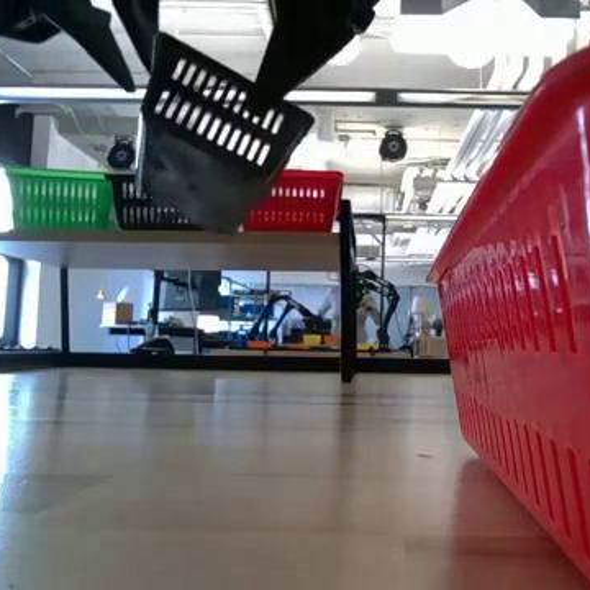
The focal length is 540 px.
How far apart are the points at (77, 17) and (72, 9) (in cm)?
0.6
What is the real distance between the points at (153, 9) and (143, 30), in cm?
2.7
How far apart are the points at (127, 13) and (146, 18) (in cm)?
1.8
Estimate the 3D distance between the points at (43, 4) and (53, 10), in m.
0.007
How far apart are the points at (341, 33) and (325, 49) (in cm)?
1.9
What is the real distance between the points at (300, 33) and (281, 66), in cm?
2.4
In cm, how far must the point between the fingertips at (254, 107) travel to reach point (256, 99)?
0.7
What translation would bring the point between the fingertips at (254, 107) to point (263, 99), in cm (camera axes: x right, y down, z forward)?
0.7, -0.3, -0.6
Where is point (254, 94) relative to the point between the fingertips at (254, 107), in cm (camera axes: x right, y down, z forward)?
0.2, -0.6, -0.8
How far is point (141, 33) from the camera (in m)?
0.390
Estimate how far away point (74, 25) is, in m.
0.389
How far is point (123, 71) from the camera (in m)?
0.413
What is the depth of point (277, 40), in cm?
33.8
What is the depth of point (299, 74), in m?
0.348
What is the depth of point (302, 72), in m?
0.348
